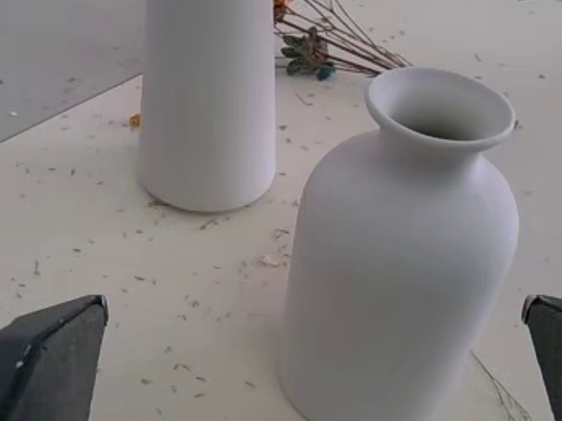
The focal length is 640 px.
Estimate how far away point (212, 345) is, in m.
0.294
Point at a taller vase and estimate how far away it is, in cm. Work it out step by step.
Pixel: (209, 67)
Opposite edges: (144, 65), (274, 65)
Apparent size = 274 - 144 = 130 px
Physical size ~ 6.5 cm
Depth = focal length * physical size / apparent size = 640 * 6.5 / 130 = 32.0 cm
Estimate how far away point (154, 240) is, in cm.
34.1
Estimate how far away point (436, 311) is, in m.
0.211
